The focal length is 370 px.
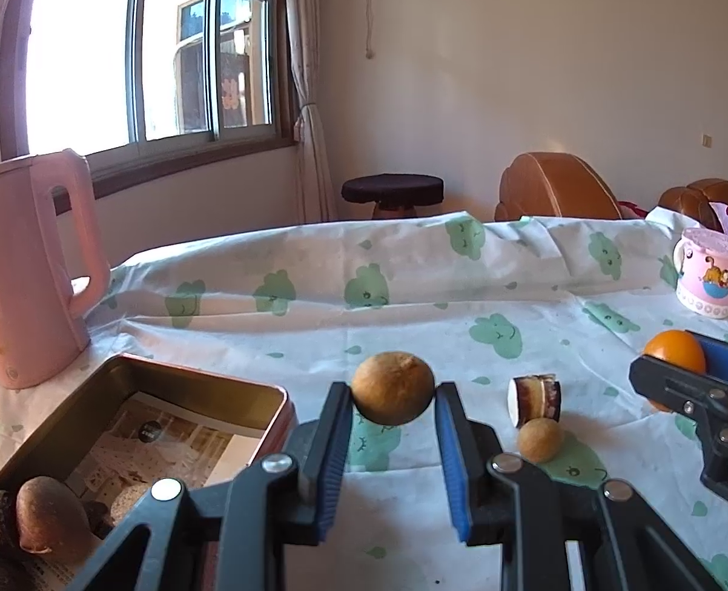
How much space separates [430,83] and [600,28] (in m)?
1.276

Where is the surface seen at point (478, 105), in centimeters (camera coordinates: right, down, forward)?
(71.4, -123.5, 208.0)

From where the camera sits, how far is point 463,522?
65 mm

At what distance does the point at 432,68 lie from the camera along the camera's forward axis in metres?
2.055

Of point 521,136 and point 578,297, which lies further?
point 521,136

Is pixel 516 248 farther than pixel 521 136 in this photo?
No

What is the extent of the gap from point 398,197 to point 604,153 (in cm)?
145.3

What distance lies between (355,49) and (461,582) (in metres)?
2.674

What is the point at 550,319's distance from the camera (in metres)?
0.315

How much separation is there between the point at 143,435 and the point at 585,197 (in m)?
1.366

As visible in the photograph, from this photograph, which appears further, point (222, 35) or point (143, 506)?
point (222, 35)

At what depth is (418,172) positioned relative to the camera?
7.753 feet

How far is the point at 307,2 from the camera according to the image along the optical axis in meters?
1.738

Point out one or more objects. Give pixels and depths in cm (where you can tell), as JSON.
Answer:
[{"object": "open red tin", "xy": [268, 401], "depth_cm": 19.4}, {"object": "pink kettle", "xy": [19, 274]}, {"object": "small brown fruit", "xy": [540, 439], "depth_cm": 17.2}, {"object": "dark stool", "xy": [393, 189], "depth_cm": 192.6}, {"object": "round brown fruit", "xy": [393, 387], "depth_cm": 10.9}, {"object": "pink cartoon cup", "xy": [711, 271], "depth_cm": 26.9}]

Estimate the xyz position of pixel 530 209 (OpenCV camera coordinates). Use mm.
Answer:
(698, -368, 1419)

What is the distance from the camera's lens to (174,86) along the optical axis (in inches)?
51.09

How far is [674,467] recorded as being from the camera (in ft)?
0.477

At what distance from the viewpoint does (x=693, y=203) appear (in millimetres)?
1573
